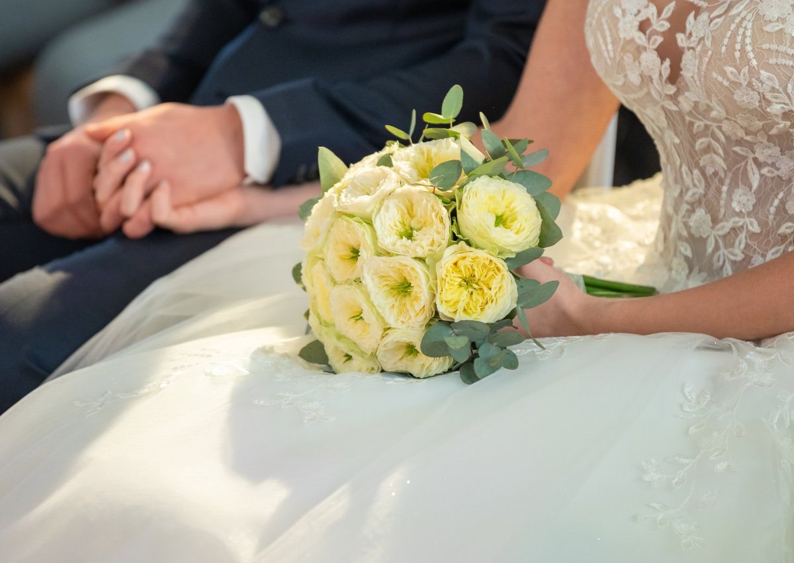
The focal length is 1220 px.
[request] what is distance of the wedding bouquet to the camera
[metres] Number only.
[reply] 0.890
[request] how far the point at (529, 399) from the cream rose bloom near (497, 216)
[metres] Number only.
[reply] 0.135
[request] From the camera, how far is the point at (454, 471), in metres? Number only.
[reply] 0.859
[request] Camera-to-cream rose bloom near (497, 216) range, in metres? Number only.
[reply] 0.892
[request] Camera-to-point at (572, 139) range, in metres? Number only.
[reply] 1.237
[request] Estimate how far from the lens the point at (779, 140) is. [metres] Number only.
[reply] 0.986
